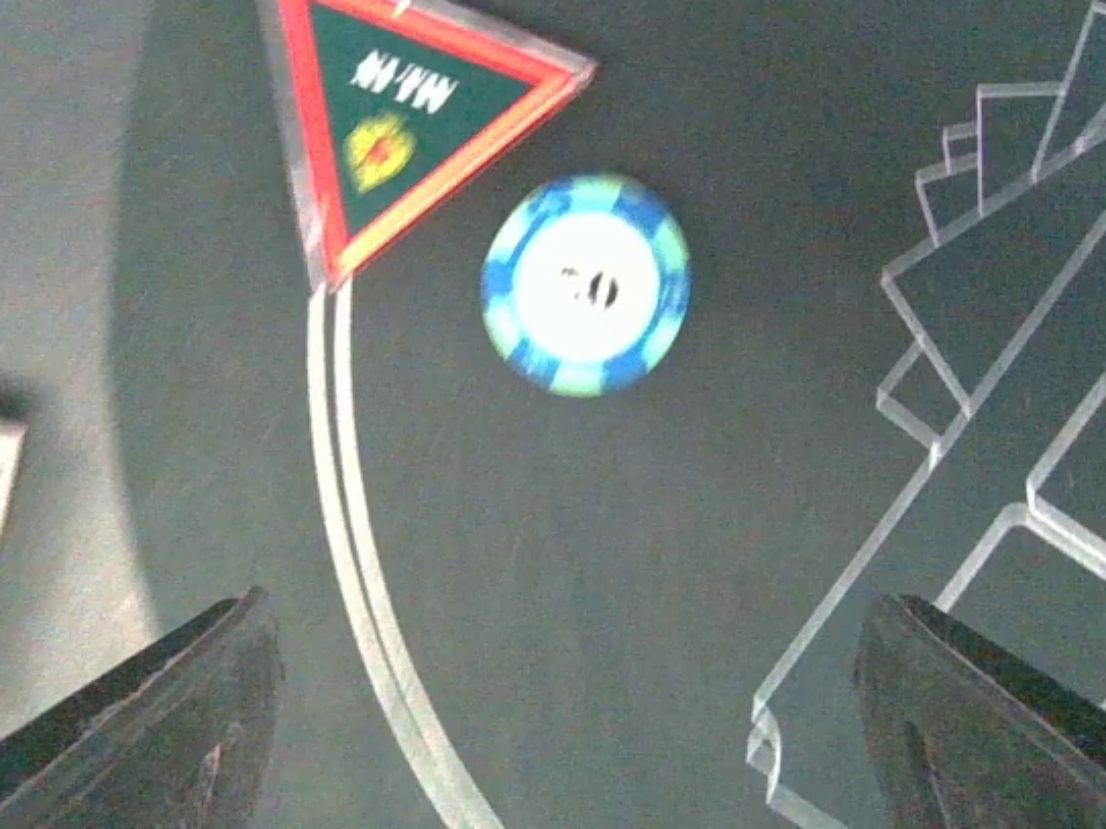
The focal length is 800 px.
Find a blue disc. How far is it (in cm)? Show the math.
Location: (587, 265)
Edge pixels: (585, 176), (585, 396)
Size in the image = 396 - 176 = 220 px
Actual size ≈ 4.3 cm
Depth = focal length * actual size / size in the image = 800 * 4.3 / 220 = 15.6 cm
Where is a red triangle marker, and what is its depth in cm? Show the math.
Location: (398, 106)
Edge pixels: (278, 113), (589, 60)
Size in the image = sqrt((589 - 278)^2 + (113 - 60)^2) = 315 px
Actual size ≈ 6.5 cm
Depth = focal length * actual size / size in the image = 800 * 6.5 / 315 = 16.5 cm
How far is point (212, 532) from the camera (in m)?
0.173
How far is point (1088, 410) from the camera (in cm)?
16.8
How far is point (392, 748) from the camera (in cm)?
17.7
